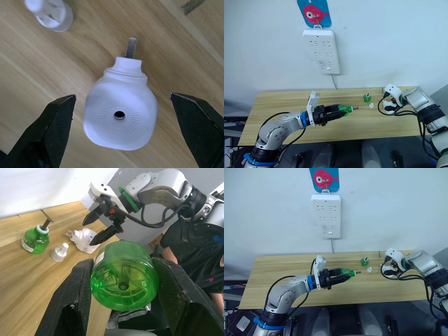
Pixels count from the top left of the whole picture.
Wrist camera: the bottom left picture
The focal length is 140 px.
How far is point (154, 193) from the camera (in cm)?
27.4
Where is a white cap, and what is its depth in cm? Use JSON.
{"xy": [60, 252], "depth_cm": 27.6}
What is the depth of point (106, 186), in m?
0.270
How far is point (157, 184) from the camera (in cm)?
26.4
